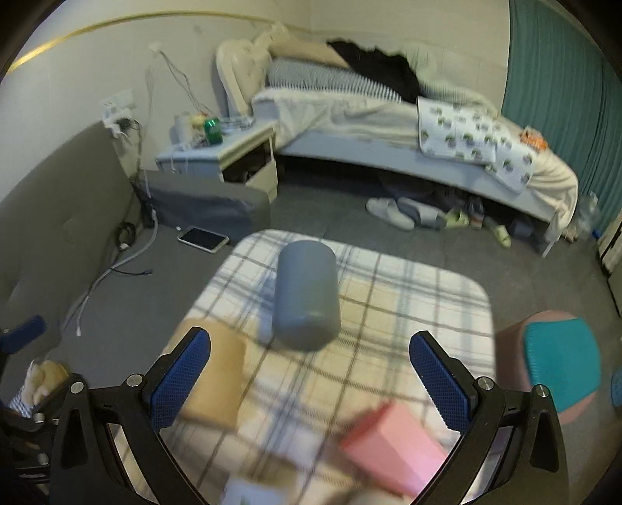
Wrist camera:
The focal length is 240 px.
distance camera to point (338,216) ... 123 centimetres.
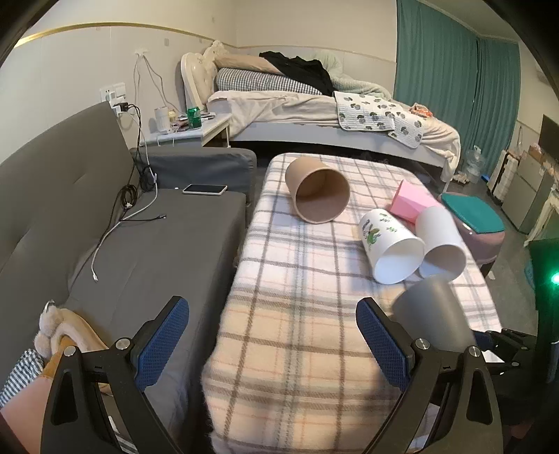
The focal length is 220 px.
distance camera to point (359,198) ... 38 centimetres.
